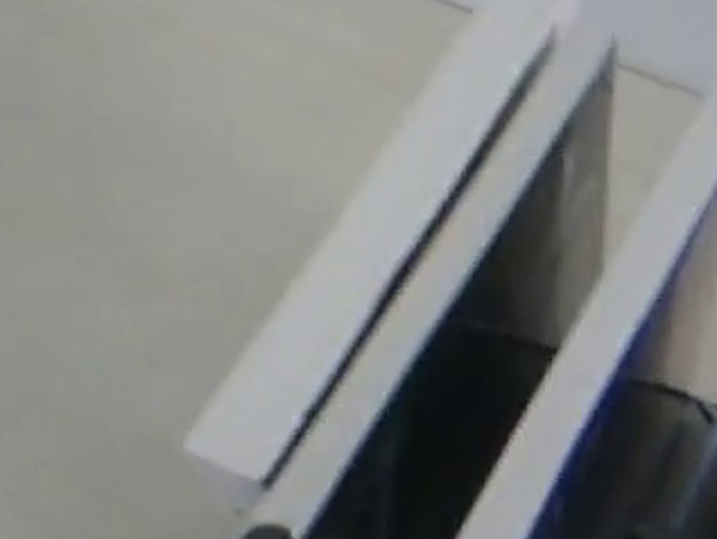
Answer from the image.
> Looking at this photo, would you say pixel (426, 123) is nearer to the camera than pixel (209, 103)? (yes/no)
yes
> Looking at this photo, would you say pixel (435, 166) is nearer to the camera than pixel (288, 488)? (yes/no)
no
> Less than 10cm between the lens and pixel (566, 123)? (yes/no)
no
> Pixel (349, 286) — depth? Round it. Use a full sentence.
Relative to the camera, pixel (349, 286) sits at a depth of 22cm.
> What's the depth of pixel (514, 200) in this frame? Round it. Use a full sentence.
The camera is separated from pixel (514, 200) by 23cm.
